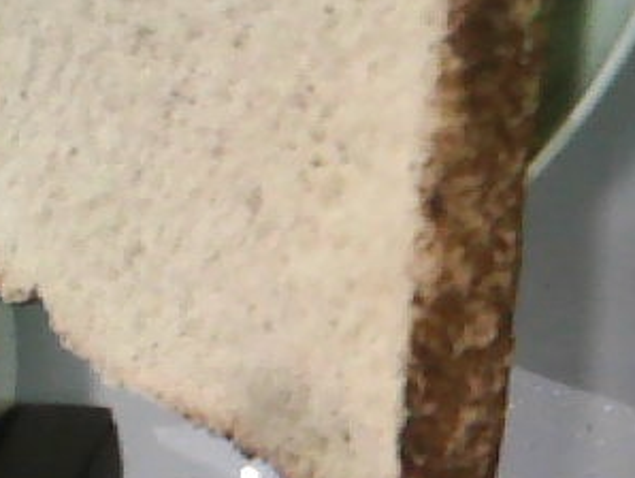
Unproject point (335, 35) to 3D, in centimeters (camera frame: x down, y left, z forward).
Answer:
(-2.7, -0.2, 14.0)

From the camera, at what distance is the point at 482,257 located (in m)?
0.128

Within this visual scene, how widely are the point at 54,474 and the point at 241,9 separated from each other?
8.2 centimetres

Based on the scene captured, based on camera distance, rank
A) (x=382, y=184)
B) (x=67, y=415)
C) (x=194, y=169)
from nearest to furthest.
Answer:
(x=67, y=415) → (x=382, y=184) → (x=194, y=169)

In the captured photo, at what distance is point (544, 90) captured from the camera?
0.142 meters

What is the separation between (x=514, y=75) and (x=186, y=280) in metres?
0.071

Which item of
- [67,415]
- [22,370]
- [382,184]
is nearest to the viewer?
[67,415]

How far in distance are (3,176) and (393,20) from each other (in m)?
0.104

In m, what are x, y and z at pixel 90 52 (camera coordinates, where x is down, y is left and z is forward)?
(-0.032, 0.039, 0.186)

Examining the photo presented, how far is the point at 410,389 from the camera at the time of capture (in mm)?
130

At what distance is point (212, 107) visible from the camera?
16.4 centimetres

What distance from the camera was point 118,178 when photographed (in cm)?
18.4

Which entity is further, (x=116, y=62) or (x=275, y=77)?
(x=116, y=62)

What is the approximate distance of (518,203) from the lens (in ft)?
0.423

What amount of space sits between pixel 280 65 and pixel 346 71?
0.049 ft

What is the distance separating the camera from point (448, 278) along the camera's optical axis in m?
0.127

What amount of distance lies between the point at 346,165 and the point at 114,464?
0.169 ft

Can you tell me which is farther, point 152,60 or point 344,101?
point 152,60

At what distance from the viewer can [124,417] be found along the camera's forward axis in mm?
283

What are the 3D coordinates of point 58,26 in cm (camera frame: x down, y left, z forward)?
(-3.7, 4.5, 19.1)

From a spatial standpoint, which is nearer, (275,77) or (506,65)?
(506,65)

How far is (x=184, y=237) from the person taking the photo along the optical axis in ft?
0.563

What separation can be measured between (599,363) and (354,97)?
60mm
